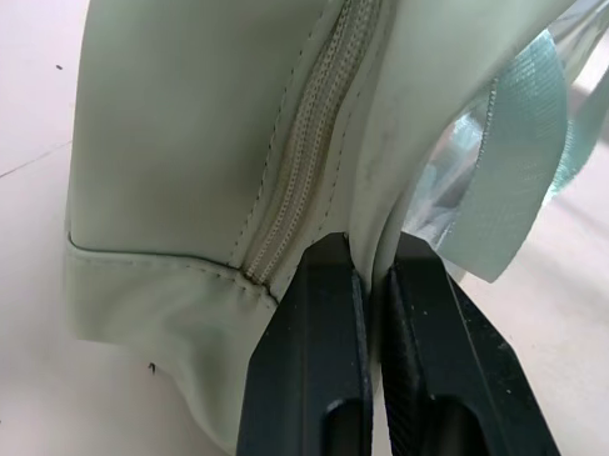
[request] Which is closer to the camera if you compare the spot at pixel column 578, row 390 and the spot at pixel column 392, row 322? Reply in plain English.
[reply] Of the spot at pixel column 578, row 390 and the spot at pixel column 392, row 322, nearest the camera position is the spot at pixel column 392, row 322.
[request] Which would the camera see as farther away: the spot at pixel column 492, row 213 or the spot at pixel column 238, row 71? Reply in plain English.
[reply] Out of the spot at pixel column 492, row 213 and the spot at pixel column 238, row 71, the one further from the camera is the spot at pixel column 492, row 213.
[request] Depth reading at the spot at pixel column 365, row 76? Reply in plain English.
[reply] The camera sees the spot at pixel column 365, row 76 at a depth of 8.6 centimetres.
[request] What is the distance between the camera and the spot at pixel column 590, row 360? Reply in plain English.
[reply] In camera coordinates, the spot at pixel column 590, row 360 has a depth of 21.4 centimetres.
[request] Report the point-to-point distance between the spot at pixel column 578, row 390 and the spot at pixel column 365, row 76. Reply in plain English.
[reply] The distance from the spot at pixel column 578, row 390 to the spot at pixel column 365, row 76 is 18.2 centimetres.
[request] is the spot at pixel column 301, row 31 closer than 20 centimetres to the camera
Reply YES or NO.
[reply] YES
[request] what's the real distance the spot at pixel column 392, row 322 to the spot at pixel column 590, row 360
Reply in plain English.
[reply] Going straight from the spot at pixel column 392, row 322 to the spot at pixel column 590, row 360 covers 18.8 centimetres.
